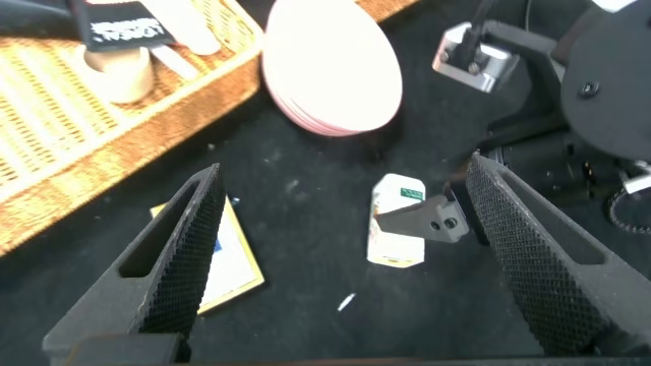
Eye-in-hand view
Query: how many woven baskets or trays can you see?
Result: just one
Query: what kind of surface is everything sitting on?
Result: it's all on a dark, nearly black surface with a few light scuffs and specks.
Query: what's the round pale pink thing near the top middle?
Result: a stack of plates or shallow bowls
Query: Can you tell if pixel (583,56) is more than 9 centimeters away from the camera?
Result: yep
